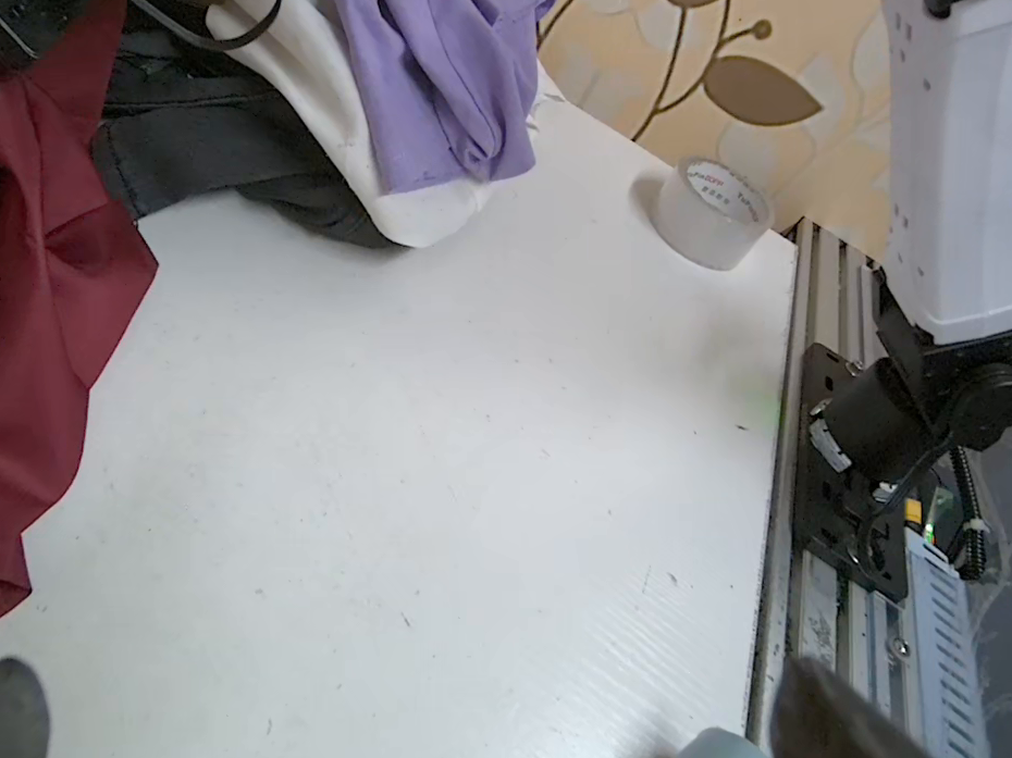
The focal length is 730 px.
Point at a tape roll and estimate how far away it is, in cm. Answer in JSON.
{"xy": [712, 208], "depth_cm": 58.8}
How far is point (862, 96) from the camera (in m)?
0.68
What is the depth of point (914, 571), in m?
0.45
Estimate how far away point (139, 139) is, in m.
0.41
